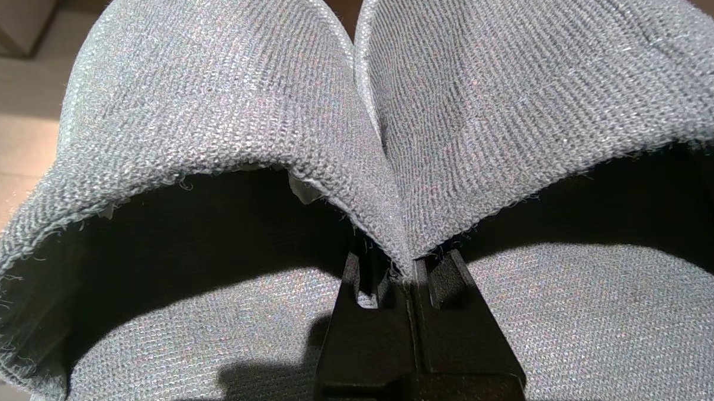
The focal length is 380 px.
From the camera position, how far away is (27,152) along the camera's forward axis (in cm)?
70.6

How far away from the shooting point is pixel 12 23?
28.35 inches

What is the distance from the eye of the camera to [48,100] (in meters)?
0.745

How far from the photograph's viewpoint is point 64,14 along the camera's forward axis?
0.816 metres

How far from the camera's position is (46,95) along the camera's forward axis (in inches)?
29.46
